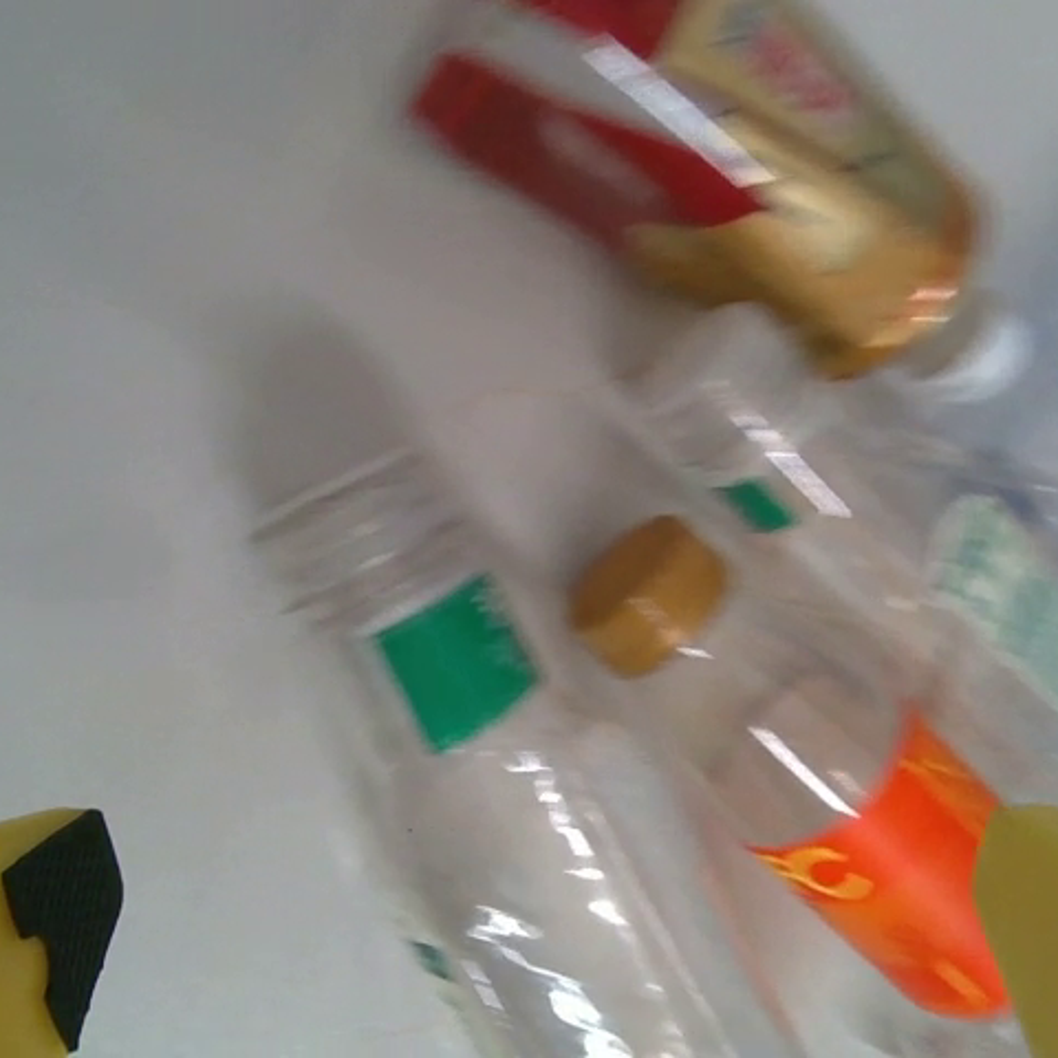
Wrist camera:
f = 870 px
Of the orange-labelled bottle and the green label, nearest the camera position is the green label.
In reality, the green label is 2.6 centimetres wide.
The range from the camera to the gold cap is 19.6 centimetres.
